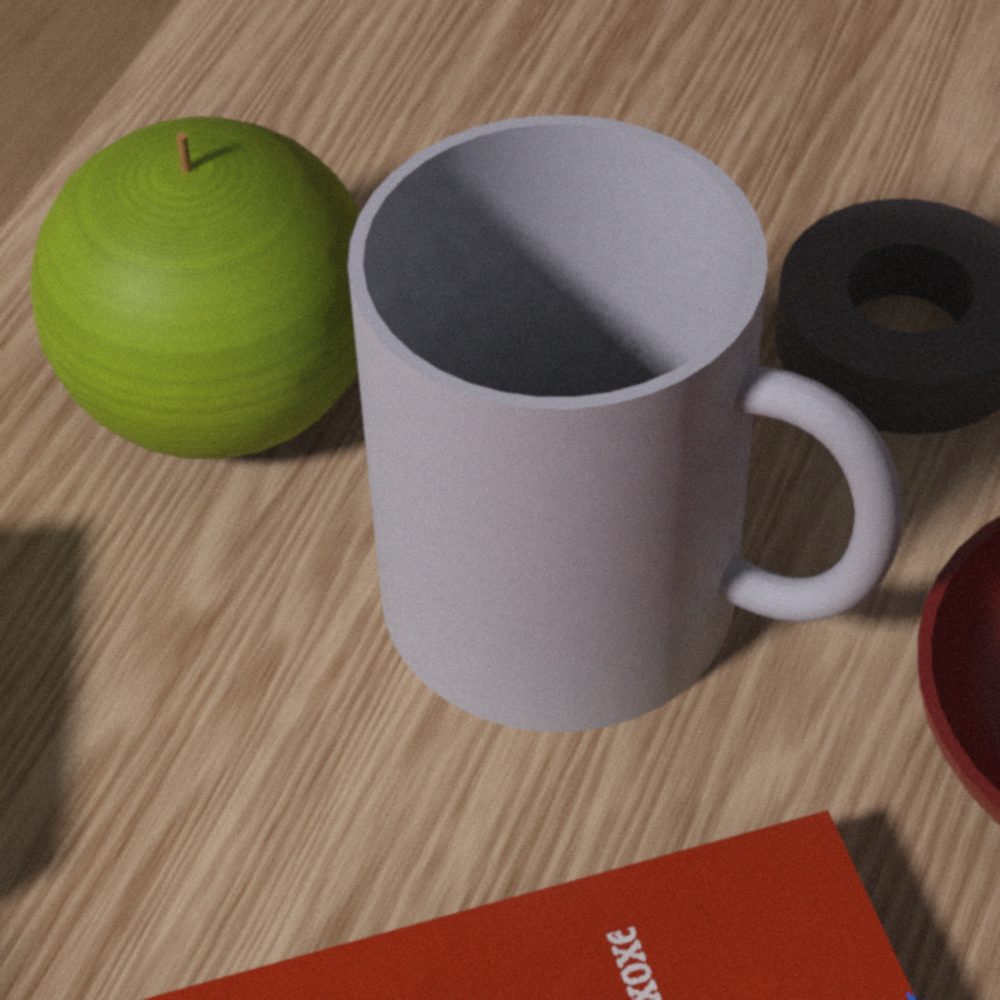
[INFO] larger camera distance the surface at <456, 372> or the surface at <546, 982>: the surface at <456, 372>
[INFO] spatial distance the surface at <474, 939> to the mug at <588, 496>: 0.094 metres
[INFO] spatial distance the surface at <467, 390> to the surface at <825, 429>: 0.074 metres
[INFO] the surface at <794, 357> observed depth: 0.585 metres
